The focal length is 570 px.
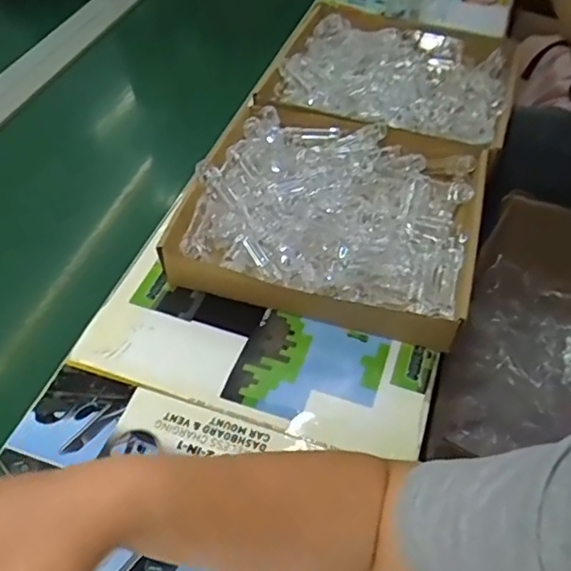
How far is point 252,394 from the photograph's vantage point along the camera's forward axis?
52.3 cm

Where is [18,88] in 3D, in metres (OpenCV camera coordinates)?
(-0.396, -0.291, 0.847)

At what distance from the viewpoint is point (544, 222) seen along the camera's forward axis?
807 mm

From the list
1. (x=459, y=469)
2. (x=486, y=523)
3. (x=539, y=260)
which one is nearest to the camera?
(x=486, y=523)

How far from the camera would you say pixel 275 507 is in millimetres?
315

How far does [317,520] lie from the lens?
0.341 m

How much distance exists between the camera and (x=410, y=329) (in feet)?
1.769

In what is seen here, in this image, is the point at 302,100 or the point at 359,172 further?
the point at 302,100

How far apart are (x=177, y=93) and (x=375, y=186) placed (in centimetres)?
35.0

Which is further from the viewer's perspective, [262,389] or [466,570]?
[262,389]

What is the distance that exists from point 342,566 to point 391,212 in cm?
36.7

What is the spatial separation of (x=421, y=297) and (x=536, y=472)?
10.05 inches

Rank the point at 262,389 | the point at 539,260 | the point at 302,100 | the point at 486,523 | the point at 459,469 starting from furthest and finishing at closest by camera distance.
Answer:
1. the point at 539,260
2. the point at 302,100
3. the point at 262,389
4. the point at 459,469
5. the point at 486,523

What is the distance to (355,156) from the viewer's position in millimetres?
646

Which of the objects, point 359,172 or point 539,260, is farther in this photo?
point 539,260

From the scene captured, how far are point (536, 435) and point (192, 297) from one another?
53.8cm

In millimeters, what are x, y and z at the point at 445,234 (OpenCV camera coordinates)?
(167, -53, 596)

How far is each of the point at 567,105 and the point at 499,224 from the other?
0.192 metres

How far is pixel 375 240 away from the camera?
552 millimetres

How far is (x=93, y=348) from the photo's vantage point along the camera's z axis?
557mm

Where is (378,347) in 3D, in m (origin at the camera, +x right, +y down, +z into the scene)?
(0.091, 0.061, 0.563)

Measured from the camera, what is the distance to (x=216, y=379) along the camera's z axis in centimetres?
53.1

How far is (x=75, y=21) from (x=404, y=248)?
0.811 meters
